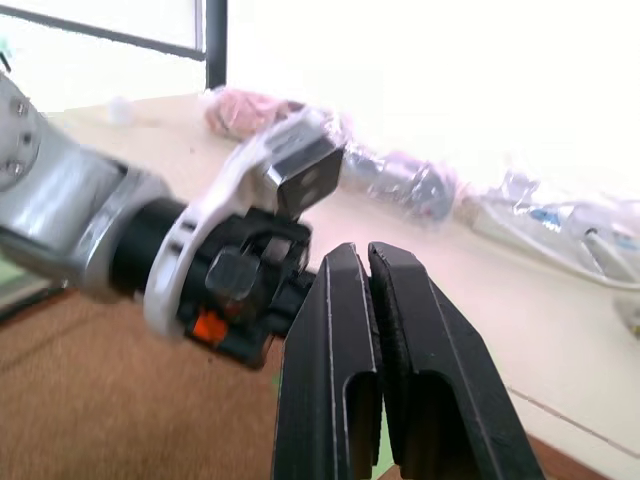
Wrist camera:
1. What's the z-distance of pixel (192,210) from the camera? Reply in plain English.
Roughly 15.2 centimetres.
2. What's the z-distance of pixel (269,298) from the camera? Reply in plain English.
Roughly 15.0 centimetres.
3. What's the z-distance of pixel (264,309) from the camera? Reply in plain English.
Roughly 14.9 centimetres.
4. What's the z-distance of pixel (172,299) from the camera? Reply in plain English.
Roughly 14.3 centimetres.
